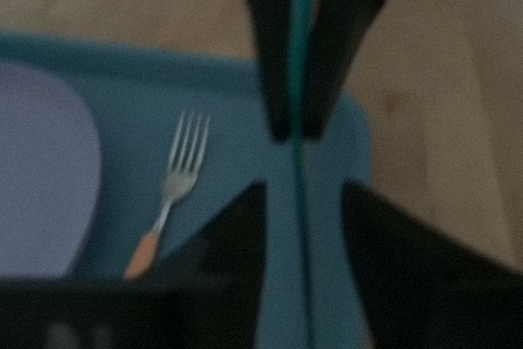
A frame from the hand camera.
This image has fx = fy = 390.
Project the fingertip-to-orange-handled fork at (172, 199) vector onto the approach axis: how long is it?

~13.0 cm.

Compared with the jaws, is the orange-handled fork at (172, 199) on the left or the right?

Left.

